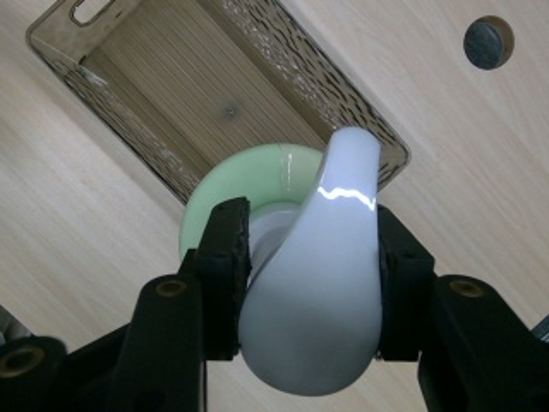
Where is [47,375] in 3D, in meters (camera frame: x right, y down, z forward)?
(-0.034, 0.025, 0.055)

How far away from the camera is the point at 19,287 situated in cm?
35.4

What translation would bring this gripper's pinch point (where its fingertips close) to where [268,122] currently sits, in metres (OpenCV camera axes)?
(-0.012, -0.085, 0.238)

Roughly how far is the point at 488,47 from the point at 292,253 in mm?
380

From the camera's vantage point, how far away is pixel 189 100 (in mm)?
344

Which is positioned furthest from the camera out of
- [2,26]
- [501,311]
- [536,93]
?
[536,93]

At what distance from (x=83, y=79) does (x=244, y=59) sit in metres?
0.143

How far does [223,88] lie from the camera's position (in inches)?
13.60

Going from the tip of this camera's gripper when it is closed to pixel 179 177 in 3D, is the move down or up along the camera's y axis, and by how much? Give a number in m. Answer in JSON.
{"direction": "up", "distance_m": 0.032}

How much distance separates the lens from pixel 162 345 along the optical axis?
0.192 ft

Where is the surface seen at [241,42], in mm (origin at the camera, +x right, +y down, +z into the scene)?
(-31, -151, 343)

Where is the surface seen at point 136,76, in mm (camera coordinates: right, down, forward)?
(-127, -119, 339)

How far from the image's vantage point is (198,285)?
0.076 m

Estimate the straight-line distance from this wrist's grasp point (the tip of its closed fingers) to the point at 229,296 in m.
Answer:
0.038

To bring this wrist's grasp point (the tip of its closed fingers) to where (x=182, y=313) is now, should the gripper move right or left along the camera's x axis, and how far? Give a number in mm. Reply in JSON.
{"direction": "left", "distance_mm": 23}

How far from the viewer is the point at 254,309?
0.273 ft

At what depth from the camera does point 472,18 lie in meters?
0.355

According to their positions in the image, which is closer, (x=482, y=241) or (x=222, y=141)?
(x=222, y=141)

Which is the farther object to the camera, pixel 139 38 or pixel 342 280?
pixel 139 38

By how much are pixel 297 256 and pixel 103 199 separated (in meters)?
0.315

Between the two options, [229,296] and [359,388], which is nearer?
[229,296]

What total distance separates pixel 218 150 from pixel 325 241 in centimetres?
28.1

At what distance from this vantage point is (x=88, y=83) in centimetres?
32.7

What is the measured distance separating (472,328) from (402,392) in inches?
15.01

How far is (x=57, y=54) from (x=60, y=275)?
20.2 cm

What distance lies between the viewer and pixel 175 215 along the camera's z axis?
1.168ft

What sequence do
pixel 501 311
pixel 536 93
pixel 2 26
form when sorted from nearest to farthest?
pixel 501 311, pixel 2 26, pixel 536 93
